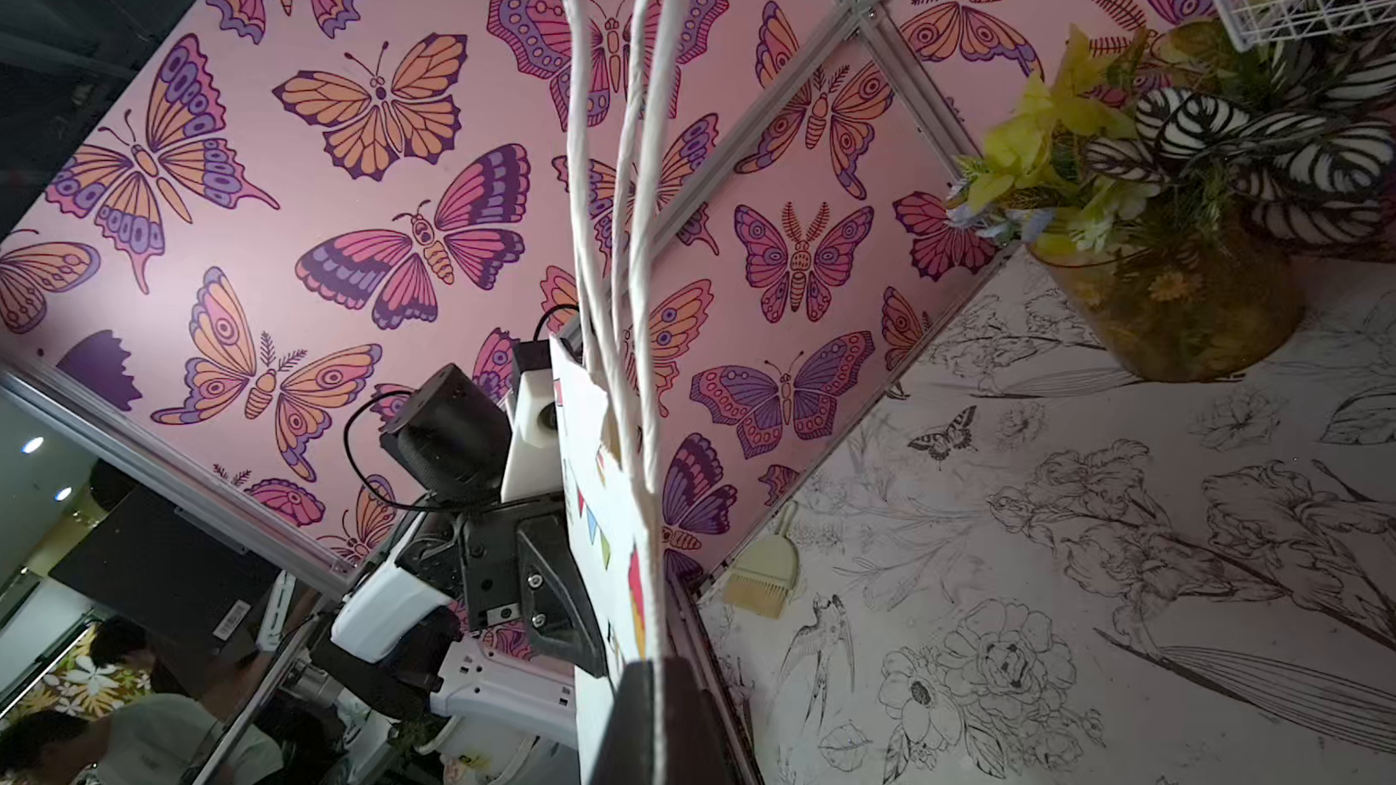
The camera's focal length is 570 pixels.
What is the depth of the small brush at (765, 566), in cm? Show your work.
Actual span ≈ 15.0 cm
Opposite edges: (751, 611), (787, 503)
Span in the image = √((787 - 751)² + (611 - 503)²) = 114 px
Distance from the camera = focal length · actual span / span in the image = 570 · 15.0 / 114 = 75.0 cm
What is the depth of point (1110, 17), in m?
0.533
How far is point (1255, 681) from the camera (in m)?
0.385
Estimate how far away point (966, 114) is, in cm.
77.9
